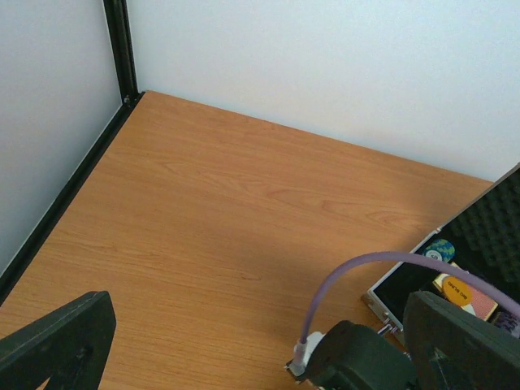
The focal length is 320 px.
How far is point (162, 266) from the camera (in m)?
0.473
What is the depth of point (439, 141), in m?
0.698
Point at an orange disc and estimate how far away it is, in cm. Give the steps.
Pixel: (456, 290)
Opposite edges: (442, 283), (470, 300)
Size in pixels = sqrt((470 - 442)^2 + (300 - 283)^2) = 33 px
Actual size ≈ 5.1 cm
Distance = focal length * actual size / size in pixels = 320 * 5.1 / 33 = 49.5 cm
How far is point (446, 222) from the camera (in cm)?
56.2
